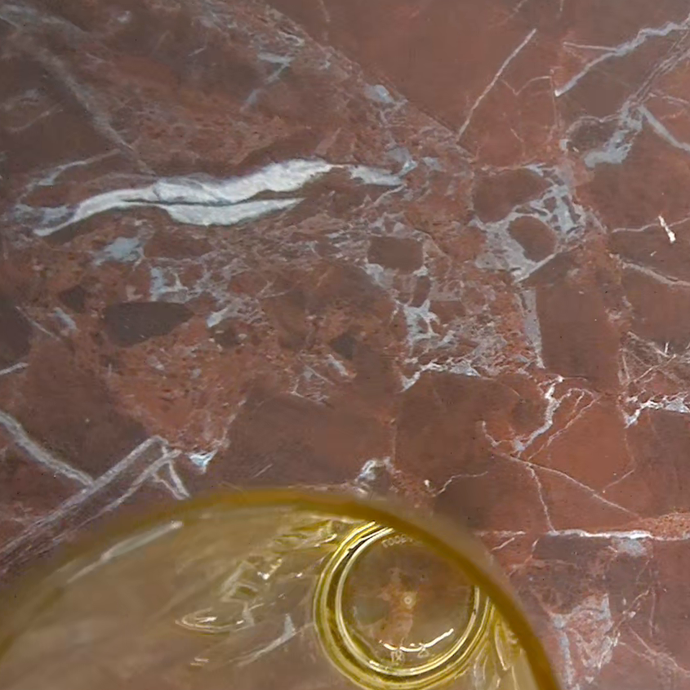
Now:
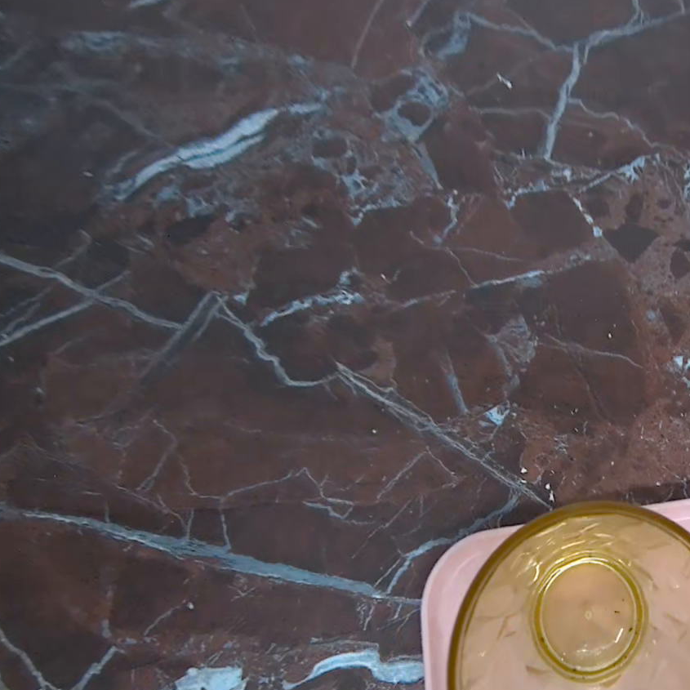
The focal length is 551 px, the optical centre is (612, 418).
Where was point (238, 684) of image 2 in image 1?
out of view
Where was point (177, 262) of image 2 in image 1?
[110, 371]
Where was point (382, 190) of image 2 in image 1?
[457, 345]
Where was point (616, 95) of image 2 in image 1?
out of view
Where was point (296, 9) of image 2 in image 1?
[399, 11]
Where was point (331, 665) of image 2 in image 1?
out of view
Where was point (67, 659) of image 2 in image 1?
out of view
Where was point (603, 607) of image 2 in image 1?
out of view
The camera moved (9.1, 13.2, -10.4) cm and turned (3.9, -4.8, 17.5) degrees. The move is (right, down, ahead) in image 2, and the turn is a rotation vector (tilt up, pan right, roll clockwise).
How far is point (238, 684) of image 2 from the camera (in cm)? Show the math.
Match in image 1: out of view, so can't triangulate
Depth ≈ 27.1 cm
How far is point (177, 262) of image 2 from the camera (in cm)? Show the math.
Match in image 1: (110, 371)
Lens distortion: small, but non-square pixels can throw off triangulation
Depth ≈ 31.1 cm
